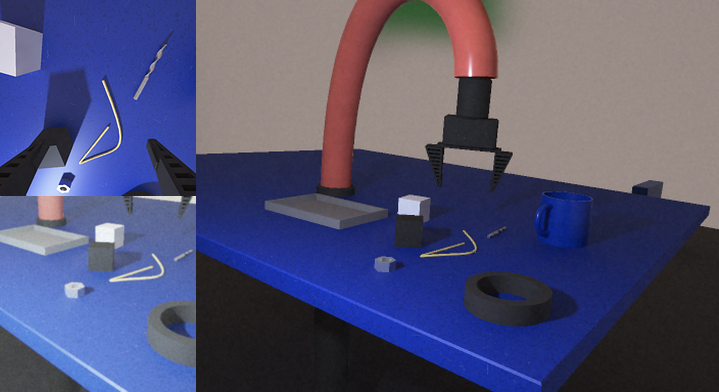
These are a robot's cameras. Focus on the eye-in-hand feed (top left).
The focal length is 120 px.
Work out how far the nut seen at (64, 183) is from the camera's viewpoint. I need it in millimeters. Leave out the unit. 253
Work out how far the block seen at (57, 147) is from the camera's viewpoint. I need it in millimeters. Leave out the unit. 169
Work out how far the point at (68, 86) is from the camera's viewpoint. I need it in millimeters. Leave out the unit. 177
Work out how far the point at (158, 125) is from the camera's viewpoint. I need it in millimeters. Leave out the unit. 188
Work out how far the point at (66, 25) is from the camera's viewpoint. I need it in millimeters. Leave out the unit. 146
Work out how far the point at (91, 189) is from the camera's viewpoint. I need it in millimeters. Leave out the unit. 272
